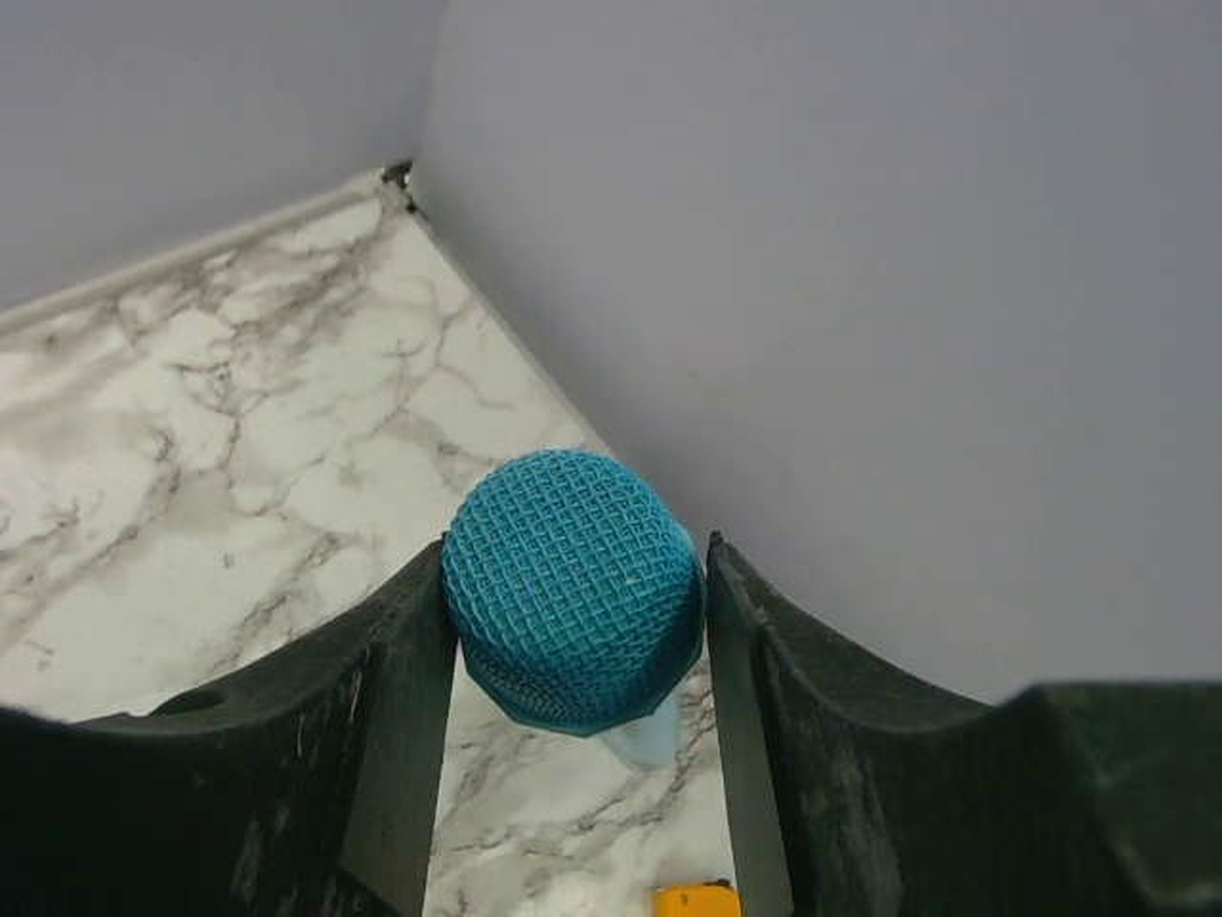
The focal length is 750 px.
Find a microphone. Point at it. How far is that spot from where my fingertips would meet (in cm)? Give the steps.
Where the fingertips would meet: pixel (585, 562), depth ≈ 14.9 cm
Microphone: pixel (569, 572), depth ≈ 13.0 cm
Ahead = object depth - fingertip depth = 13.0 - 14.9 = -1.9 cm
Right of the fingertips ≈ -0.2 cm
Down from the fingertips ≈ -0.1 cm
Total distance = √(ahead² + right² + down²) = √((-1.9)² + (-0.2)² + (-0.1)²) = 1.9 cm
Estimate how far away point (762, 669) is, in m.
0.087
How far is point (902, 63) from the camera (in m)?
0.288
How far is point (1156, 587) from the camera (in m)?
0.327
